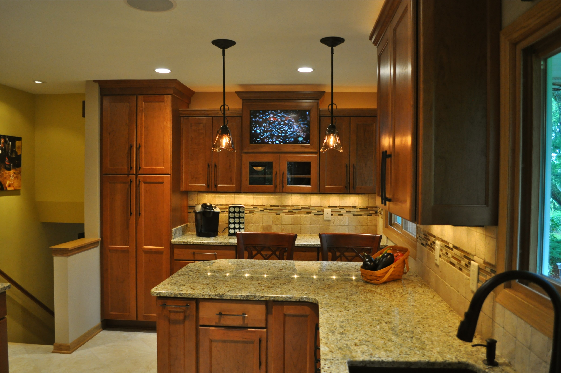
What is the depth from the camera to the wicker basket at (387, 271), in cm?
216.2
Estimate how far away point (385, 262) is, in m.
2.152
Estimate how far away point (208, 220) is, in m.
4.004
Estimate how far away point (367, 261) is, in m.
2.189
